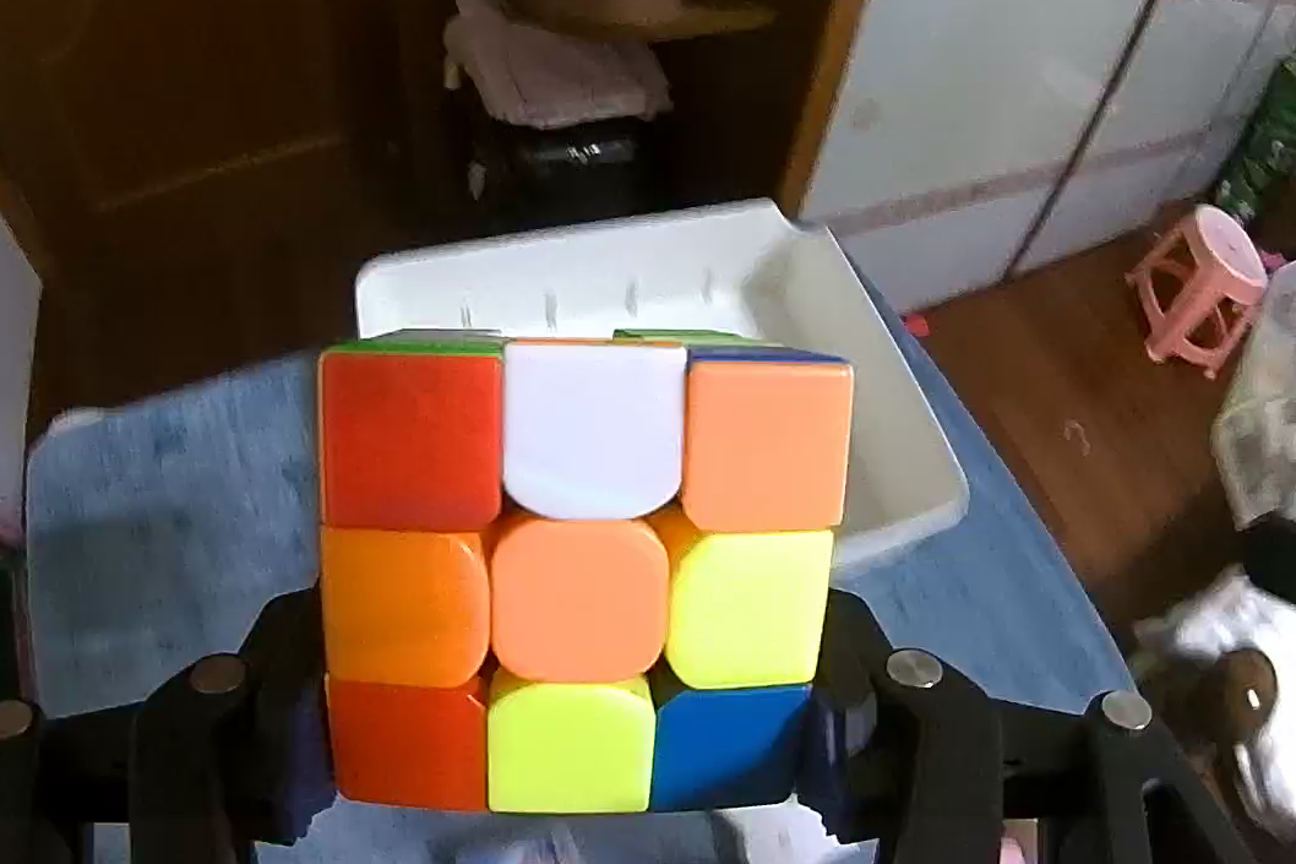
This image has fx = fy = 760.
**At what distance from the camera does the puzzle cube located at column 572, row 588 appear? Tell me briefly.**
72 millimetres, roughly.

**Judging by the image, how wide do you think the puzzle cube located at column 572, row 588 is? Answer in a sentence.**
I'd put it at 17 millimetres.

